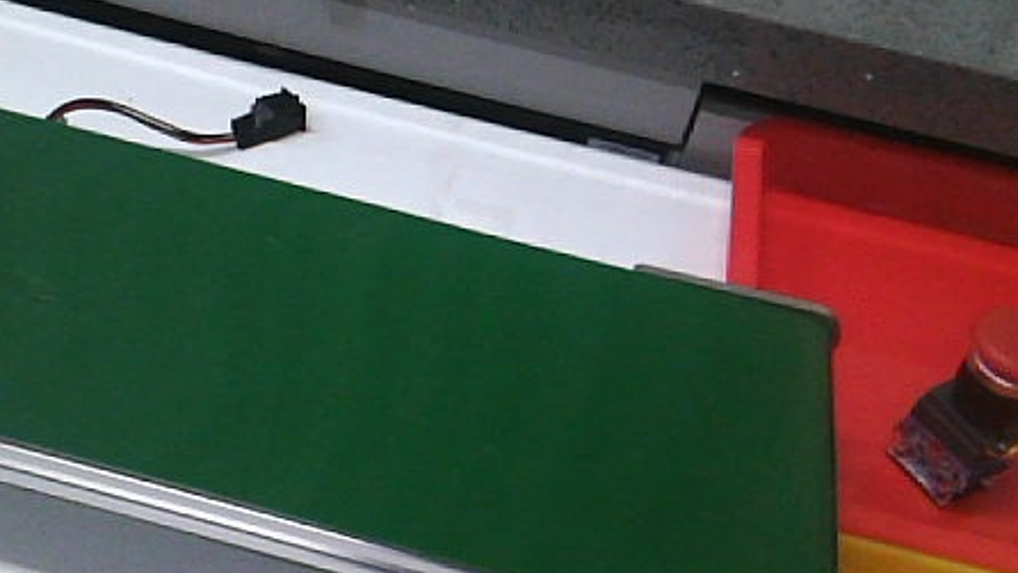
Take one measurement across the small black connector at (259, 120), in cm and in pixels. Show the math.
Physical span ≈ 3.9 cm
Edges: (231, 130), (305, 106)
Apparent span = √((305 − 231)² + (130 − 106)²) = 78 px
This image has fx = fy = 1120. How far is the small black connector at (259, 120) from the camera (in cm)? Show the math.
Distance from the camera = focal length × physical span / apparent span = 1120 × 3.9 / 78 = 56.0 cm
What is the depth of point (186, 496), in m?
0.338
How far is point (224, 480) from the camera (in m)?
0.341
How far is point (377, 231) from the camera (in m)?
0.424
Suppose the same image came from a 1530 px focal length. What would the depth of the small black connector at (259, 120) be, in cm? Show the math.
Distance from the camera = focal length × physical span / apparent span = 1530 × 3.9 / 78 = 76.5 cm
